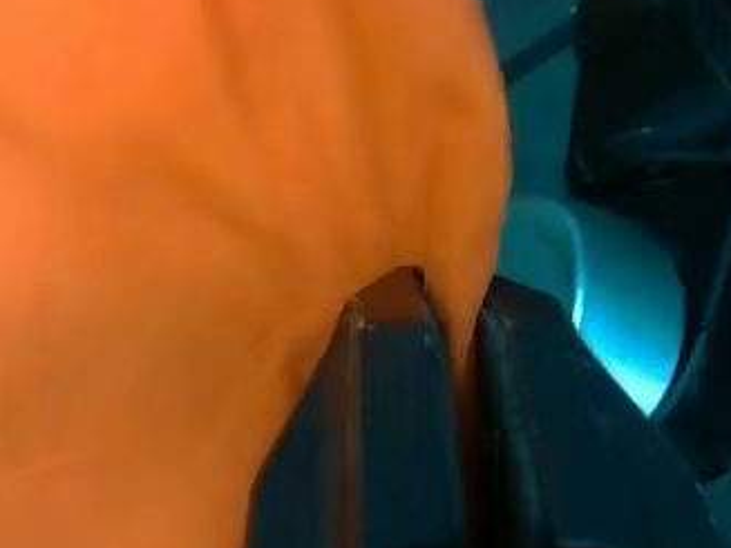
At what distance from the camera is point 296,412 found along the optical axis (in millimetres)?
73

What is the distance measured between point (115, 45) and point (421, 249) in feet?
0.149

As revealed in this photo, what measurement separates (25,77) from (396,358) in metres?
0.060

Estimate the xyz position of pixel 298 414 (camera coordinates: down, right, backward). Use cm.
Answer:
(1.1, -0.5, -7.2)

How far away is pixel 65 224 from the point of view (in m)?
0.102

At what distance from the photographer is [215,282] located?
10.2 cm

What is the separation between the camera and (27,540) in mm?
104

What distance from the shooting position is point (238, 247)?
101mm

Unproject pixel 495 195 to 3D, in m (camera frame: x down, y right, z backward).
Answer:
(-0.007, 0.012, -0.082)

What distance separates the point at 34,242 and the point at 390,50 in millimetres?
47

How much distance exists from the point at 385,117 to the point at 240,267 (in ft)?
0.083

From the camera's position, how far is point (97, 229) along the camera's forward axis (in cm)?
10.2

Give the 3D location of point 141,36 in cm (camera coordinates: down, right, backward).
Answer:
(-2.7, -2.6, -10.2)

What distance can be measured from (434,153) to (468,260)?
11mm

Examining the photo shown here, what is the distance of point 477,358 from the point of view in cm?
7.7

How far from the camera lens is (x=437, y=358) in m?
0.073

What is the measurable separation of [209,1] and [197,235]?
0.027 meters

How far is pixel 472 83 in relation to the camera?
0.081m
